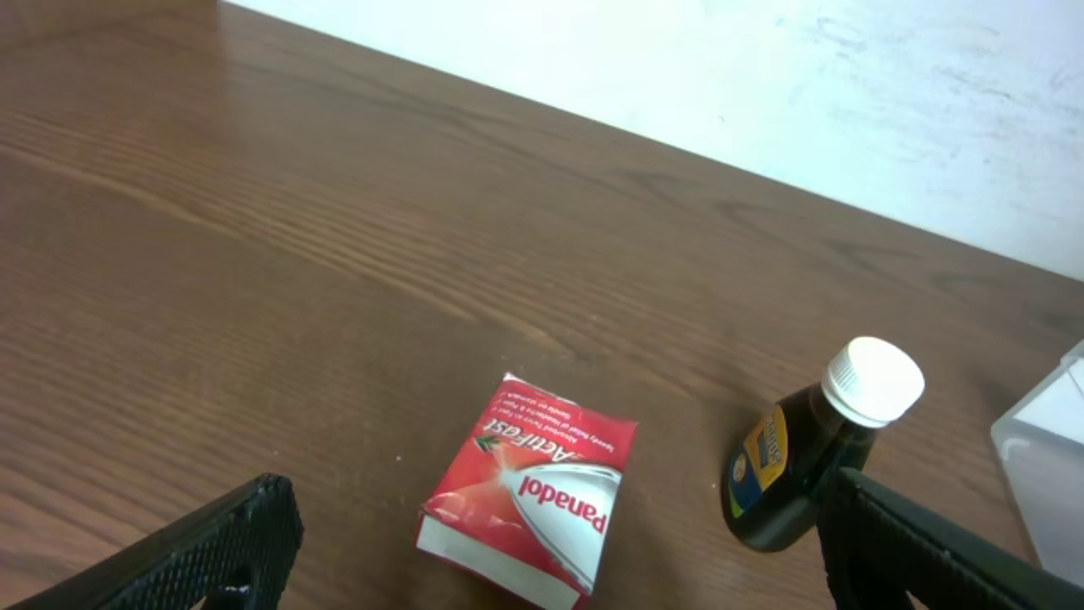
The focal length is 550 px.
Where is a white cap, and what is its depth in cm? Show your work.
Position in the image: (874, 383)
Opposite edges: (841, 413), (902, 351)
Size in pixels = √((902 − 841)² + (413 − 351)²) = 87 px
True size ≈ 3.4 cm
Distance = focal length × true size ÷ size in pixels = 550 × 3.4 ÷ 87 = 21.5 cm
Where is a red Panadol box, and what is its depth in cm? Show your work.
Position in the image: (517, 514)
Opposite edges: (453, 463), (609, 523)
Size in pixels = √((609 − 453)² + (523 − 463)²) = 167 px
True size ≈ 6.8 cm
Distance = focal length × true size ÷ size in pixels = 550 × 6.8 ÷ 167 = 22.4 cm
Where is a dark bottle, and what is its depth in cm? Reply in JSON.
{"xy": [810, 439], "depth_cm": 22.3}
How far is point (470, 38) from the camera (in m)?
0.584
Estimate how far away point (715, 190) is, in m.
0.537
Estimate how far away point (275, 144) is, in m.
0.433
